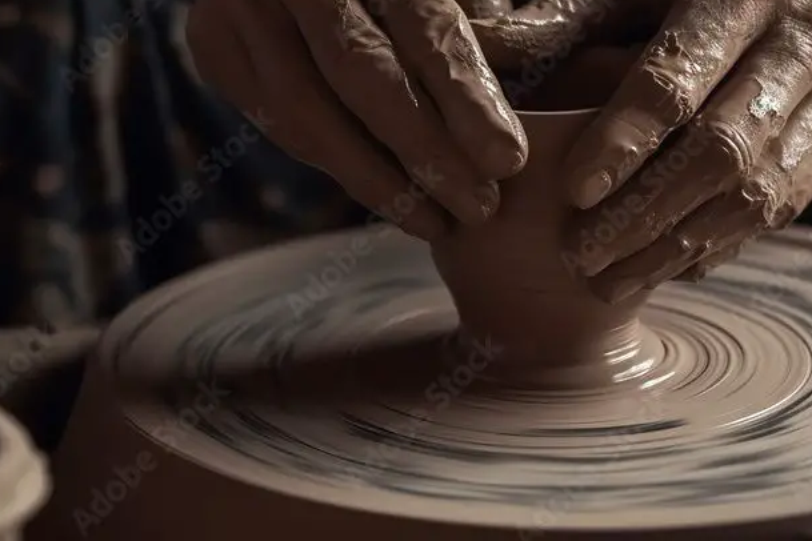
Need depth of the terracotta pot at [531, 252] from the camera.
A) 0.395 meters
B) 0.755 meters
C) 1.446 meters

B

The spot at [594, 332] — depth?
A) 0.473 meters
B) 0.778 meters
C) 1.277 meters
D) 2.097 meters

B

Estimate the distance that separates the spot at [482, 217] and the terracotta pot at [531, 252].
A) 0.025 meters
B) 0.067 meters
C) 0.041 meters

A

In three-dimensional space, how far apart are the spot at [522, 71] and the spot at [594, 332]?
A) 0.088 meters
B) 0.189 meters
C) 0.019 meters
D) 0.041 meters

A

For this image, is the camera closer to the spot at [522, 71] or not, when compared with the spot at [258, 227]?
A) Yes
B) No

A

Compute the depth of the spot at [482, 217] in camera coordinates.
A) 0.349 meters
B) 0.738 meters

B

